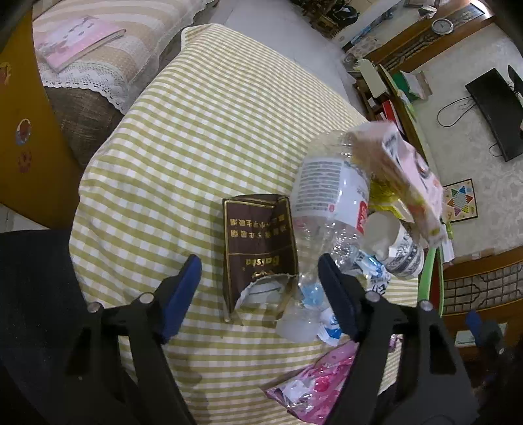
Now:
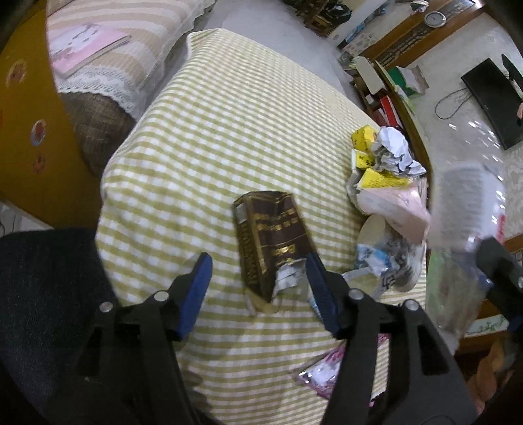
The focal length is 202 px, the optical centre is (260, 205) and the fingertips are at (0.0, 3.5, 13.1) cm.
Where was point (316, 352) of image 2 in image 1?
[290, 368]
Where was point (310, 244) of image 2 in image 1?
[293, 257]
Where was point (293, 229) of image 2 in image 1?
[280, 238]
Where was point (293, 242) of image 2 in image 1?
[278, 252]
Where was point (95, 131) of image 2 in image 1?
[82, 128]
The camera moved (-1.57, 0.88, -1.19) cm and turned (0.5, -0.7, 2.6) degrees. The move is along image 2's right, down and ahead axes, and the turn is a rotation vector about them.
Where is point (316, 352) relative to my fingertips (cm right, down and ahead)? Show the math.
In image 1: (290, 368)
Lens distortion: too large to triangulate
Depth ≈ 14.5 cm
Right of the camera ≈ 5.2 cm
Down from the camera ≈ 13.7 cm
Offset = (right, down, depth) - fingertips = (5.2, 13.7, 14.5) - (0.0, 3.5, 13.1) = (5.2, 10.2, 1.4) cm
If I closed now, would that point be between the fingertips? no
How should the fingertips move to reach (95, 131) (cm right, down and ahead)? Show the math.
In image 1: (82, 128)
Lens distortion: too large to triangulate
Depth ≈ 18.6 cm
Right of the camera ≈ -22.1 cm
Down from the camera ≈ -9.9 cm
Offset = (right, down, depth) - fingertips = (-22.1, -9.9, 18.6) - (0.0, 3.5, 13.1) = (-22.1, -13.4, 5.5) cm
If I closed now, would that point be between the fingertips? no
